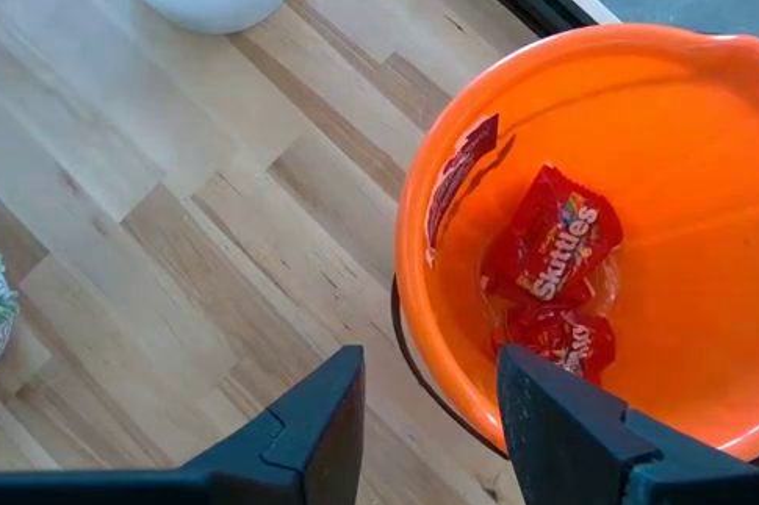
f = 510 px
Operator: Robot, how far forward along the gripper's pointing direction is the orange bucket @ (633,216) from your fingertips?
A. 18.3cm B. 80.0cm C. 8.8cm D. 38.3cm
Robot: A
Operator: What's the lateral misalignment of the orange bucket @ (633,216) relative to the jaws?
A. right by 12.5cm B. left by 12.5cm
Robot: A
